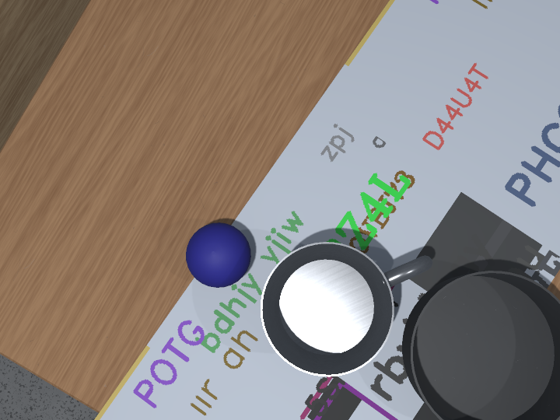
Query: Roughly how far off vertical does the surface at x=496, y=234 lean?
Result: 90°
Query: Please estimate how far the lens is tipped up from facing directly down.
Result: 8°
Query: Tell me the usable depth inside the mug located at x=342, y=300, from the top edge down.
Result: 6.7cm
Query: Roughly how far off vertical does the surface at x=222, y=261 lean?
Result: 69°
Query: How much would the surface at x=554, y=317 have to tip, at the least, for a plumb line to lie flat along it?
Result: 1°
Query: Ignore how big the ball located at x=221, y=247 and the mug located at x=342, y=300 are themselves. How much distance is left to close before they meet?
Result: 2.5cm
